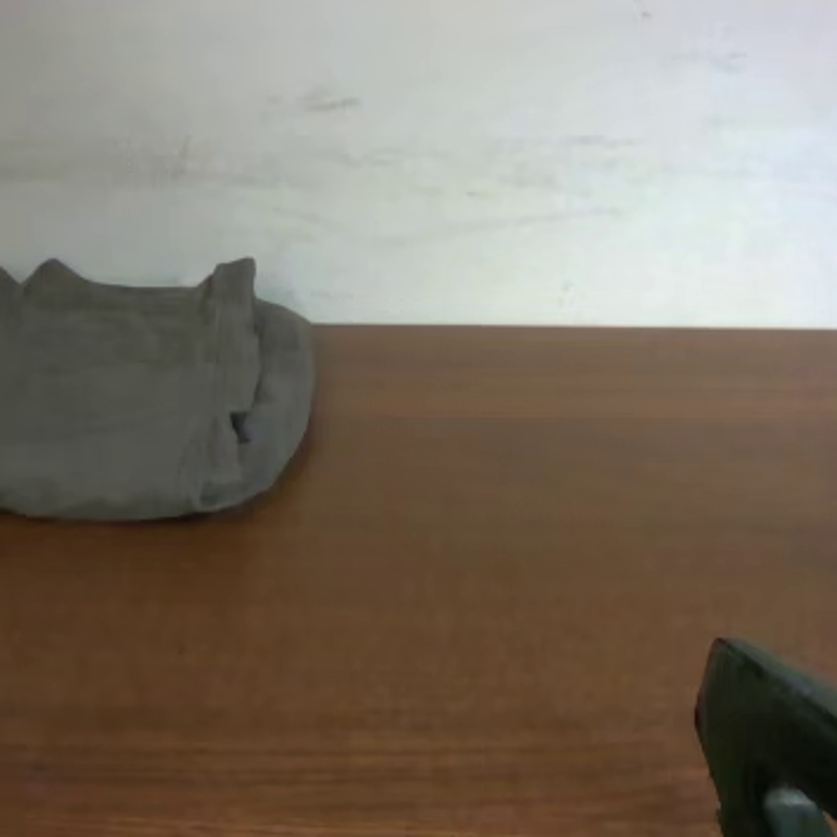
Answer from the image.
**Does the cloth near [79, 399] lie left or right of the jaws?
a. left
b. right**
a.

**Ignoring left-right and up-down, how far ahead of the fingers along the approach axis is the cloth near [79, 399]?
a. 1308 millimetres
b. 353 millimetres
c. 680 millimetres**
b.

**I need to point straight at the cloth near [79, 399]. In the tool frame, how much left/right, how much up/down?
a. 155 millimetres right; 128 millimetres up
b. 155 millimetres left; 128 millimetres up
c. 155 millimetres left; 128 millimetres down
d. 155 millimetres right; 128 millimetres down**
c.

